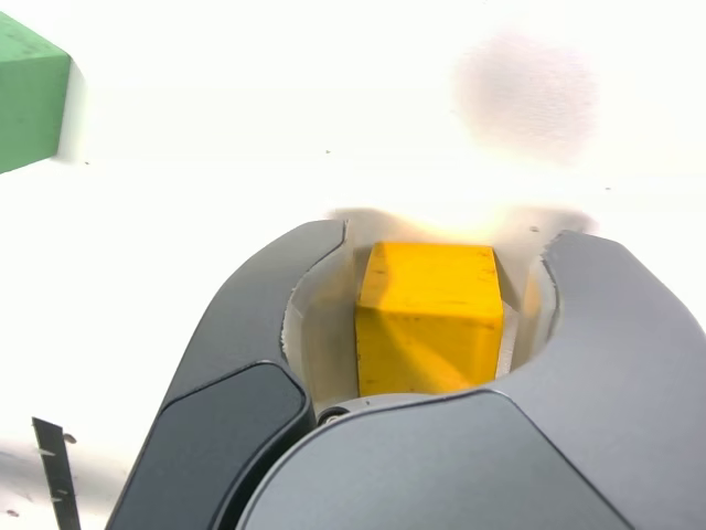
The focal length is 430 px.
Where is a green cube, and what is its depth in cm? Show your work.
Location: (33, 65)
Edges: (35, 33), (35, 161)
Size in pixels = 161 - 33 = 128 px
Physical size ≈ 4.1 cm
Depth = focal length * physical size / size in pixels = 430 * 4.1 / 128 = 13.8 cm
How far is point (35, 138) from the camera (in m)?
0.144
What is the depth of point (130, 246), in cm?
17.3
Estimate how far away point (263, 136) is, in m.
0.137
